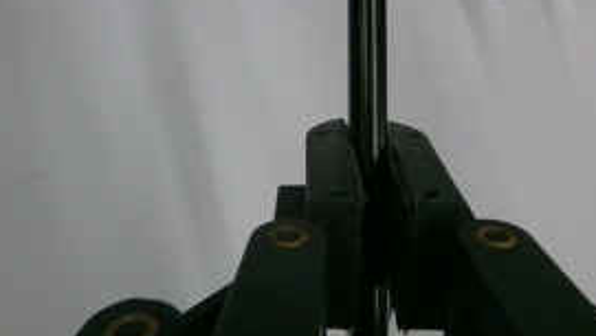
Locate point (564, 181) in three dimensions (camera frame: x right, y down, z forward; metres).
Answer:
(0.143, 0.007, 0.250)

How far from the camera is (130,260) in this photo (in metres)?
0.18

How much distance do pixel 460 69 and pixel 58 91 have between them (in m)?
0.18

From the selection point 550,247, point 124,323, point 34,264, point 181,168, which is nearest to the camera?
point 124,323

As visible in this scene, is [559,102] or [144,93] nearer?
[144,93]

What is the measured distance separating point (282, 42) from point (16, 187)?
11.7 cm

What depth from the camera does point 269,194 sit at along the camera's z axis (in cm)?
19.7

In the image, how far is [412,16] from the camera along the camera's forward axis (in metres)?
0.23

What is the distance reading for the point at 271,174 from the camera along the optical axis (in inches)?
7.83

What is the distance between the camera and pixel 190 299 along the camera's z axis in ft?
0.59

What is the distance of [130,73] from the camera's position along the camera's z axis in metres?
0.19

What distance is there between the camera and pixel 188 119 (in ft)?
0.63

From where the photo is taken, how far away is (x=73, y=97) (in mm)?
180

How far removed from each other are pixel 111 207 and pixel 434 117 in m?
0.15

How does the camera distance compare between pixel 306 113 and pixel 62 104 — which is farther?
pixel 306 113

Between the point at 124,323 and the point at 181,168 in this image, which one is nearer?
the point at 124,323

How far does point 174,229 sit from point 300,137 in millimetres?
64

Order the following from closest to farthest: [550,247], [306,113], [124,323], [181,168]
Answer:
1. [124,323]
2. [181,168]
3. [306,113]
4. [550,247]

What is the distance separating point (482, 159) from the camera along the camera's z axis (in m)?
0.23

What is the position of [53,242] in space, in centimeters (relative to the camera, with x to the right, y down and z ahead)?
(-8.4, 2.6, 17.0)

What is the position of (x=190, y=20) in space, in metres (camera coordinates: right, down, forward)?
(-0.045, -0.062, 0.198)

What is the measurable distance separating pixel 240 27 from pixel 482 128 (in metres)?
0.13

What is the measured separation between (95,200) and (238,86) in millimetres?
71
